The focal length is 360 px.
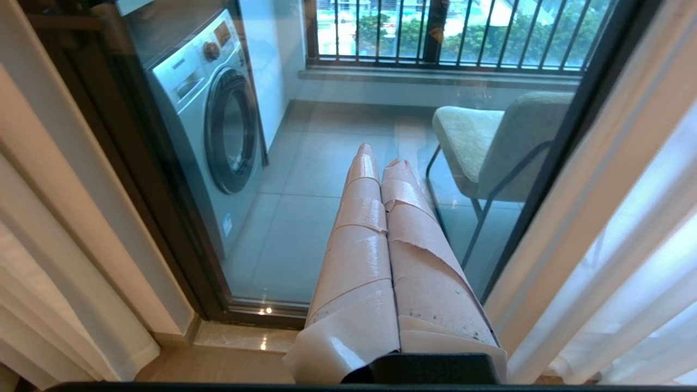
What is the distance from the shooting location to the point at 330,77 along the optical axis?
28.08 inches

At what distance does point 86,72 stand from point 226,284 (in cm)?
83.1

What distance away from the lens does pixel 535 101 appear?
68.1 centimetres

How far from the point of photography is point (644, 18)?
0.528m

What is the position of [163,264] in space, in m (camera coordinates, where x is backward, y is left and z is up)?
(-1.114, 0.585, -0.192)

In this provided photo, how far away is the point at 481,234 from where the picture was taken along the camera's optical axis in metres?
0.972

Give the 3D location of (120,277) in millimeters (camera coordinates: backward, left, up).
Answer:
(-1026, 668, -217)

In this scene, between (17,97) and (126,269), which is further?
(126,269)

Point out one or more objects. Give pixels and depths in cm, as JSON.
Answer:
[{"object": "chair", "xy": [490, 141], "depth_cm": 76.1}]

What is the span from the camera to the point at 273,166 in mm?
901

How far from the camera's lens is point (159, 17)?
666mm

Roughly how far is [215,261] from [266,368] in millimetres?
442

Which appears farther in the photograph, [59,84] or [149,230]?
[149,230]

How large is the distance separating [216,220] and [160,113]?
0.371 m

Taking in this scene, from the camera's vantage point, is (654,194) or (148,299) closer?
(654,194)

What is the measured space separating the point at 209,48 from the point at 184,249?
0.612 metres

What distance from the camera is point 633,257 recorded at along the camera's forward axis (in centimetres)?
67.3

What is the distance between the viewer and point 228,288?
4.344ft
